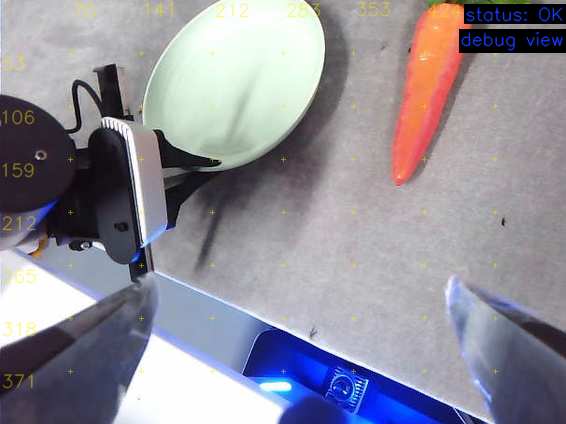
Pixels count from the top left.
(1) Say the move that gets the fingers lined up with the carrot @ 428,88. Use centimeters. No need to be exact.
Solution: Right 9 cm, up 4 cm.
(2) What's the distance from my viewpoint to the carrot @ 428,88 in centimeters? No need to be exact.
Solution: Approximately 31 cm.
